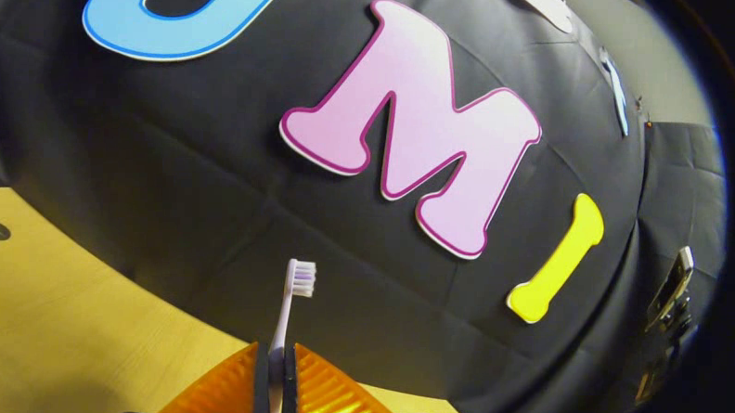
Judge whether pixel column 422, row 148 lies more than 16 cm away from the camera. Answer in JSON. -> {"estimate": true}
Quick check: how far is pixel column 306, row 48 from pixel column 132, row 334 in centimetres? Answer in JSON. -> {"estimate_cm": 45.4}
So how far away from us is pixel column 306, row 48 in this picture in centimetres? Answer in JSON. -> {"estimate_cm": 31.4}
